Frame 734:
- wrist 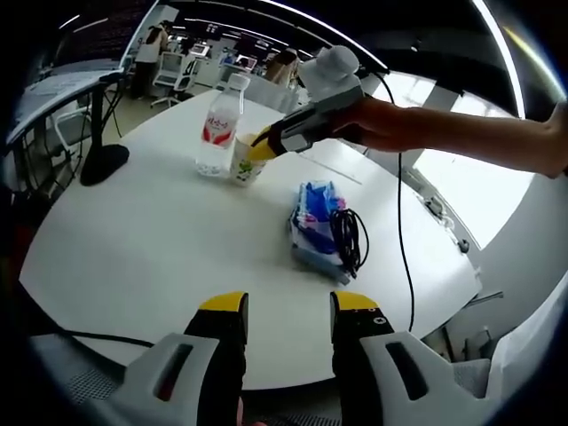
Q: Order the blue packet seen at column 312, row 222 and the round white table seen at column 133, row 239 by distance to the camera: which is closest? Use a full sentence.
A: Of the blue packet seen at column 312, row 222 and the round white table seen at column 133, row 239, the one in front from the camera's view is the round white table.
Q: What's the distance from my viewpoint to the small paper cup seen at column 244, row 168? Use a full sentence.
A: The small paper cup seen at column 244, row 168 is at a depth of 0.295 m.
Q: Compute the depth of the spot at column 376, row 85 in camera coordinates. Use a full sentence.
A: The distance between the lens and the spot at column 376, row 85 is 3.566 m.
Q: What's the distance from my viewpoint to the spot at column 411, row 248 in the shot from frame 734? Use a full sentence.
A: From the lens, the spot at column 411, row 248 in the shot from frame 734 is about 0.500 m away.
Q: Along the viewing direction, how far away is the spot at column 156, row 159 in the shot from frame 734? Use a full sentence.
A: The spot at column 156, row 159 in the shot from frame 734 appears at a camera distance of 0.260 m.
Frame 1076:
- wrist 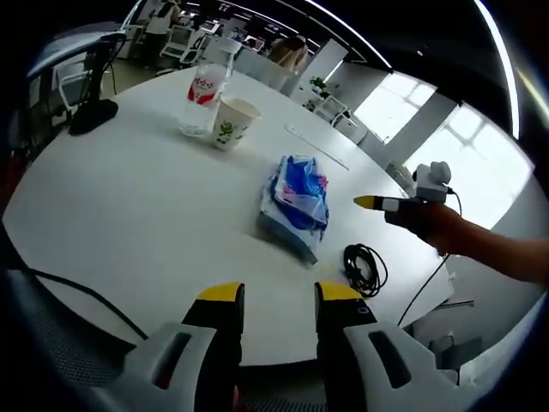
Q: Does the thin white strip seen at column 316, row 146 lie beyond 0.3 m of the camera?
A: yes
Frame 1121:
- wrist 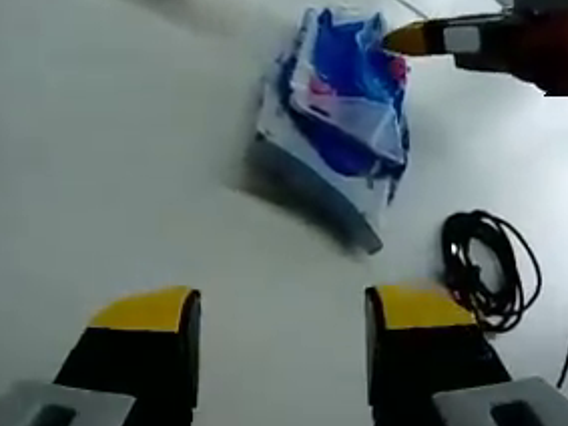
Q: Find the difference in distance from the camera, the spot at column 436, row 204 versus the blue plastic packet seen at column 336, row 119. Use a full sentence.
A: Behind the blue plastic packet seen at column 336, row 119, at a greater camera distance, sits the spot at column 436, row 204, by 0.064 m.
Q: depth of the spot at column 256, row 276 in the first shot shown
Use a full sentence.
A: The spot at column 256, row 276 in the first shot shown appears at a camera distance of 0.211 m.
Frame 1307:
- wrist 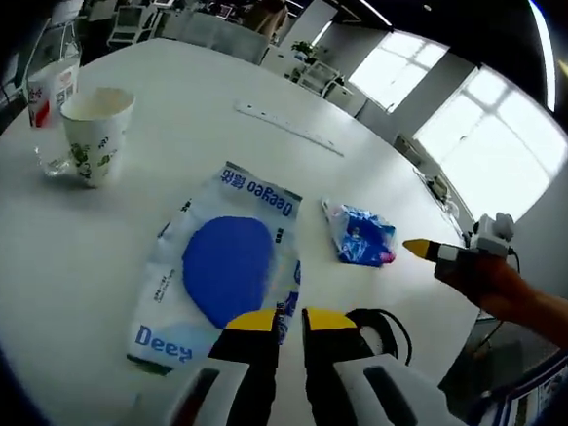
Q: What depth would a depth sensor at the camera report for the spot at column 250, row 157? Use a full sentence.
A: The estimated depth of the spot at column 250, row 157 from the camera is 0.286 m.
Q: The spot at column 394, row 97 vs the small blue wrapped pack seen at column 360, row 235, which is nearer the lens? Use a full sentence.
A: Of the spot at column 394, row 97 and the small blue wrapped pack seen at column 360, row 235, the camera is closer to the small blue wrapped pack seen at column 360, row 235.
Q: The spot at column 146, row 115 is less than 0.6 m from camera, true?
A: yes
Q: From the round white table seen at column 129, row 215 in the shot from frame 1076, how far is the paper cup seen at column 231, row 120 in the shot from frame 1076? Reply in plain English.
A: Straight-line distance, the round white table seen at column 129, row 215 in the shot from frame 1076 to the paper cup seen at column 231, row 120 in the shot from frame 1076: 0.194 m.
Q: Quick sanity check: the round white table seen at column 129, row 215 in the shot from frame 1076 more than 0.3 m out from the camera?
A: no
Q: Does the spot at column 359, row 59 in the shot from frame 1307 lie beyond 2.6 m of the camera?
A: yes
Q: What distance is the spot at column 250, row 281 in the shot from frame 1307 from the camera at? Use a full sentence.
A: Looking through the camera, the spot at column 250, row 281 in the shot from frame 1307 is about 0.163 m away.
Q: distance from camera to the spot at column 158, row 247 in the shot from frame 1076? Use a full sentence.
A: From the lens, the spot at column 158, row 247 in the shot from frame 1076 is about 0.145 m away.
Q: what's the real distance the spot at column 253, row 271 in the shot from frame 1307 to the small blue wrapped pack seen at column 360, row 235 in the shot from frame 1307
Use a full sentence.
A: The estimated distance from the small blue wrapped pack seen at column 360, row 235 in the shot from frame 1307 to the spot at column 253, row 271 in the shot from frame 1307 is 0.186 m.
